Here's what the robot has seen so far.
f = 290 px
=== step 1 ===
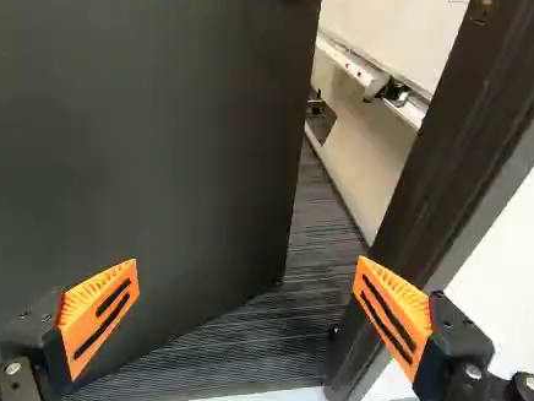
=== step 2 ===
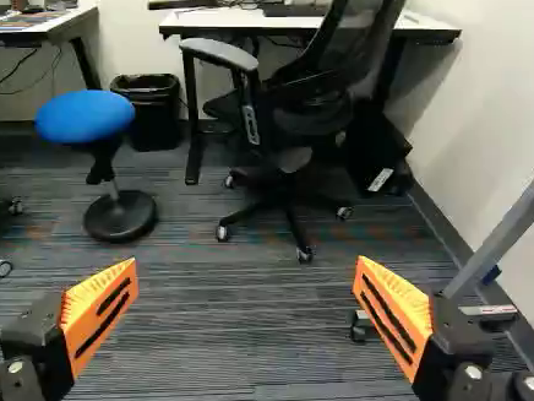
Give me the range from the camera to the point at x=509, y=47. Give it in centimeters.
The distance between the lens and the point at x=509, y=47 is 108.9 cm.
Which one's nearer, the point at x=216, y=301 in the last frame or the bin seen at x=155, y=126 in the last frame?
Comparing the point at x=216, y=301 in the last frame and the bin seen at x=155, y=126 in the last frame, the smaller distance from the camera belongs to the point at x=216, y=301 in the last frame.
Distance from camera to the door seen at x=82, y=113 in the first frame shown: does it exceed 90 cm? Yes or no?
No
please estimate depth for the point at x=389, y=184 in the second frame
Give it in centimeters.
The range from the camera to the point at x=389, y=184 in the second frame is 166.2 cm.
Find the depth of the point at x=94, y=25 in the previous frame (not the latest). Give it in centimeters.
The point at x=94, y=25 in the previous frame (not the latest) sits 40.5 cm from the camera.
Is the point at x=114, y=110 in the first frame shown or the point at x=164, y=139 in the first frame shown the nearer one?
Between the point at x=114, y=110 in the first frame shown and the point at x=164, y=139 in the first frame shown, the one closer to the camera is the point at x=114, y=110 in the first frame shown.
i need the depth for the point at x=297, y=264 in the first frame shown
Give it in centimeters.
The point at x=297, y=264 in the first frame shown has a depth from the camera of 127.8 cm.
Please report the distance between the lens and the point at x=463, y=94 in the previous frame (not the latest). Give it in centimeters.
Seen from the camera, the point at x=463, y=94 in the previous frame (not the latest) lies at a depth of 35.4 cm.
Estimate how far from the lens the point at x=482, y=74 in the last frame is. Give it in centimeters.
From the lens, the point at x=482, y=74 in the last frame is about 121.0 cm away.
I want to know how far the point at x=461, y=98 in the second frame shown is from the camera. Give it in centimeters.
The image puts the point at x=461, y=98 in the second frame shown at a depth of 131.6 cm.
